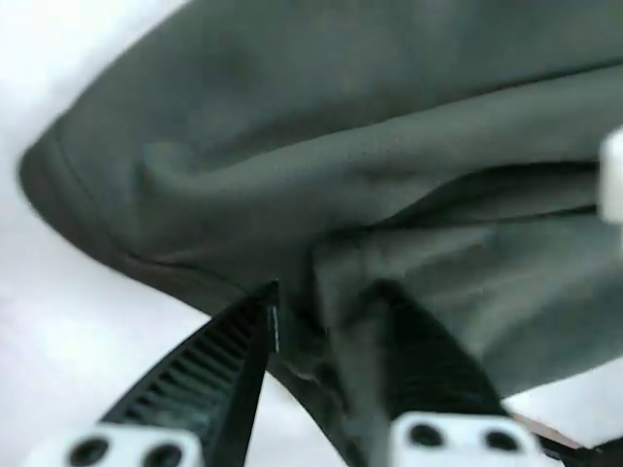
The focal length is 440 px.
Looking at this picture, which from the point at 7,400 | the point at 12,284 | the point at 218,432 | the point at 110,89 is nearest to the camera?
the point at 218,432

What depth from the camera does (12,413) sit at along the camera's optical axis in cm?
18.1

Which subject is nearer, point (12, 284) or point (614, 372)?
point (12, 284)

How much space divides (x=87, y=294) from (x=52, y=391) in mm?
54

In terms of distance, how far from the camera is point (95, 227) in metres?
0.13

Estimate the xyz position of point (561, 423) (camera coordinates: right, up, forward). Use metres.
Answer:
(0.114, -0.087, 0.202)

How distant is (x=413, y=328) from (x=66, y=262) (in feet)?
0.37

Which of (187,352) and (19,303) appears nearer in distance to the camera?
(187,352)

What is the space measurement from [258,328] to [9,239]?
0.09 m

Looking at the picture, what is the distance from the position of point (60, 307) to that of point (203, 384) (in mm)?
94

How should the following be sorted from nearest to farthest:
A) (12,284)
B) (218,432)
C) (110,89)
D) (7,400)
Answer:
(218,432), (110,89), (12,284), (7,400)

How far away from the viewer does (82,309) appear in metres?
0.16

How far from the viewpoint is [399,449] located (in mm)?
70

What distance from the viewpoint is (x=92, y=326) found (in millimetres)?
161

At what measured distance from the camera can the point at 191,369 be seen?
0.305ft

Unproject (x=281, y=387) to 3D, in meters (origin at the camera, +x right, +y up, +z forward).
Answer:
(-0.012, -0.062, 0.177)

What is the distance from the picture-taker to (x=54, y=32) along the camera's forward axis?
111mm

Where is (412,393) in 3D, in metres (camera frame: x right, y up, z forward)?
(0.019, -0.031, 0.084)

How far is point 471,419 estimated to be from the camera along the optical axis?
76 mm

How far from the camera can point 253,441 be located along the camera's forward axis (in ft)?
0.64

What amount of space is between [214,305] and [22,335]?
79 millimetres

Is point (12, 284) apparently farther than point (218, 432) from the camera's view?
Yes
